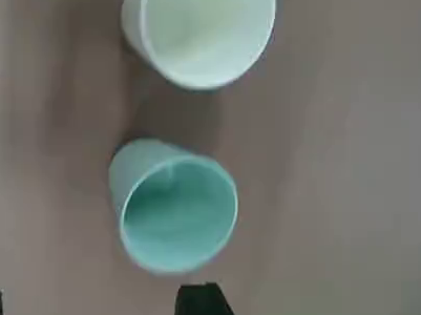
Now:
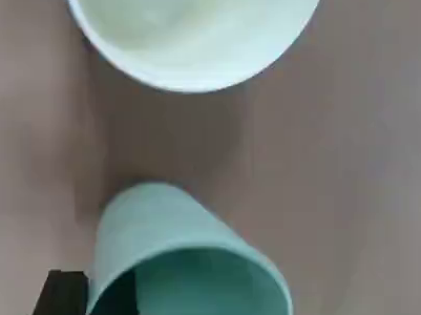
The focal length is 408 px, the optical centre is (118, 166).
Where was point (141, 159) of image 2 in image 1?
[154, 126]
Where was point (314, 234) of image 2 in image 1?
[262, 187]
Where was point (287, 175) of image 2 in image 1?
[247, 145]
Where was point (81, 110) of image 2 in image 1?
[119, 90]
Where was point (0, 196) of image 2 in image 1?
[60, 144]
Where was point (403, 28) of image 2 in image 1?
[325, 53]
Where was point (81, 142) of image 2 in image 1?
[117, 111]
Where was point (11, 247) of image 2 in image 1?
[63, 180]
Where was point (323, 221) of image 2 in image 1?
[269, 178]
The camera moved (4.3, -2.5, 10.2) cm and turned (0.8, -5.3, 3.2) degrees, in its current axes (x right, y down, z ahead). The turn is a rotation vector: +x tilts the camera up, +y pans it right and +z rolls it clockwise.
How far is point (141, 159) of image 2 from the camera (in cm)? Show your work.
Match in image 1: (154, 126)
Lens distortion: small
Corrected for the turn = (154, 126) rotated by (-0.8, 5.3, -3.2) degrees = (190, 128)
Shift in x = 190 - 141 = 49 px
Pixels from centre = 190 - 118 = 72 px
Depth = (focal length * move right - pixels from centre * move ahead) / shift = (408 * 4.3 - 72 * 10.2) / 49 = (1754.4 - 734.4) / 49 = 1020 / 49 = 20.8 cm
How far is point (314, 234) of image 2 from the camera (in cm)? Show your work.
Match in image 1: (262, 187)
Lens distortion: small
Corrected for the turn = (262, 187) rotated by (-0.8, 5.3, -3.2) degrees = (307, 184)
Shift in y = 184 - 234 = -50 px
Pixels from centre = 184 - 166 = 18 px
Depth = (focal length * move down - pixels from centre * move ahead) / shift = (408 * (-2.5) - 18 * 10.2) / (-50) = (-1020 - 183.6) / (-50) = -1203.6 / (-50) = 24.1 cm
